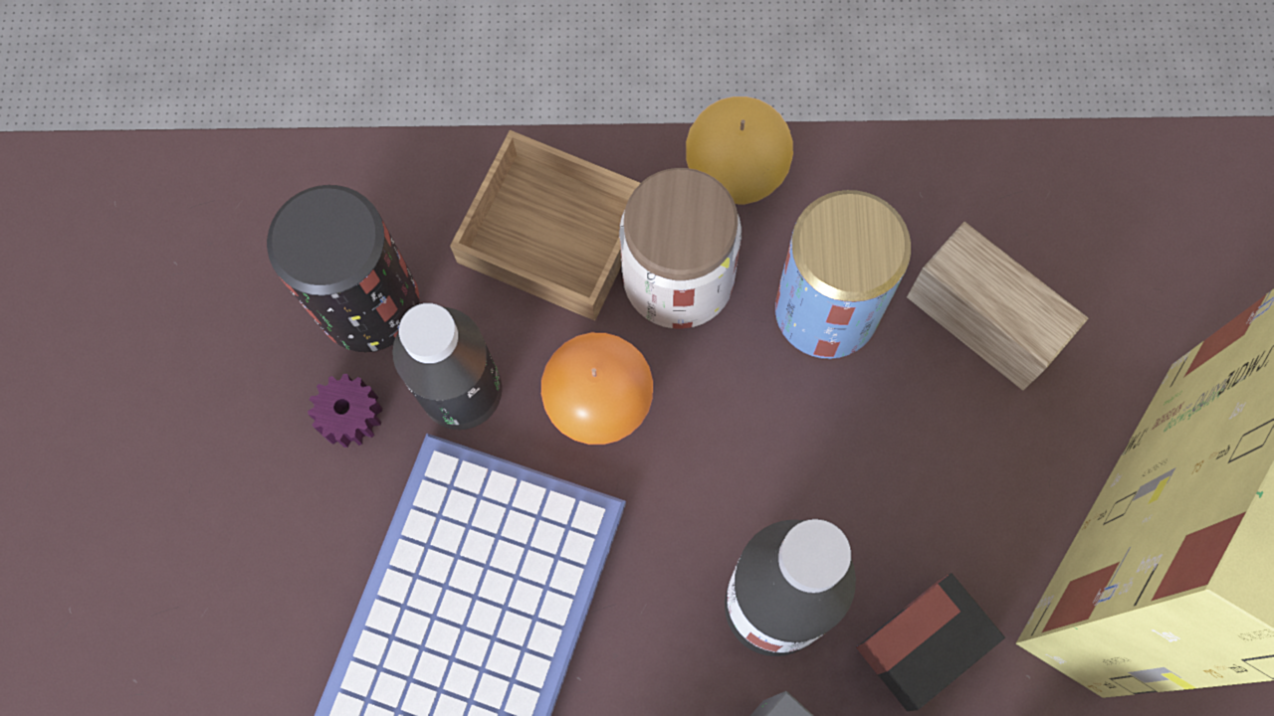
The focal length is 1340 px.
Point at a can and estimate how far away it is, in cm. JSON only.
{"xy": [841, 272], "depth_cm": 73.7}
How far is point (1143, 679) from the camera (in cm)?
69.7
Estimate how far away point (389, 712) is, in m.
0.779
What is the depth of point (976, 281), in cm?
80.2
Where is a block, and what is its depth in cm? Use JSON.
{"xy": [995, 306], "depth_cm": 79.7}
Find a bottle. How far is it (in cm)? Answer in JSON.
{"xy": [790, 586], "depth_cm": 60.7}
